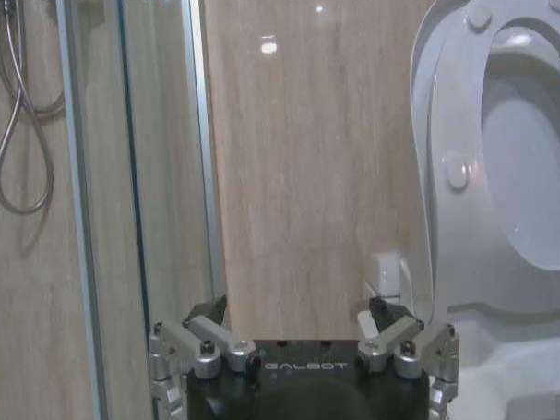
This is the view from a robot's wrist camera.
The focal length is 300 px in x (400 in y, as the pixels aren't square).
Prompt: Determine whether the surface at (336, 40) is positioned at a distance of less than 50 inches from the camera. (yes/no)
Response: yes

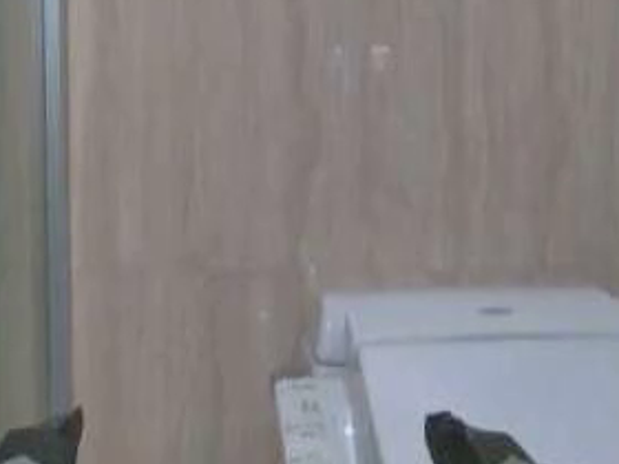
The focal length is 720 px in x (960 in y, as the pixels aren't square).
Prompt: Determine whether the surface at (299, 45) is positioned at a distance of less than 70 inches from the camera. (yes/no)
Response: yes

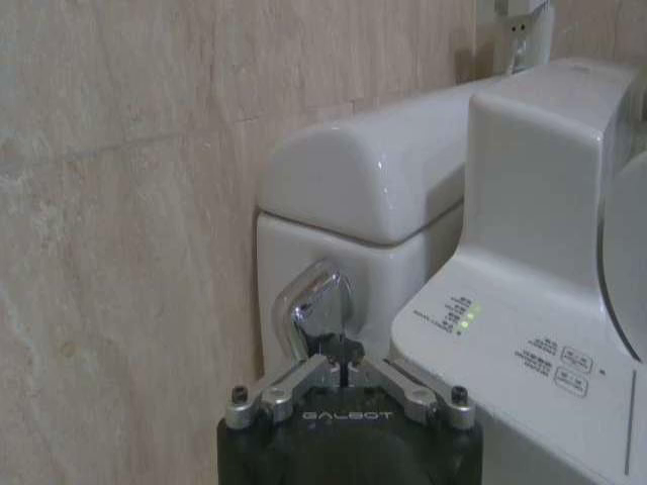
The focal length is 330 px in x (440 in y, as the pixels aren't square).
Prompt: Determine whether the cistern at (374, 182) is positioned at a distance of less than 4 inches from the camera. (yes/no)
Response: no

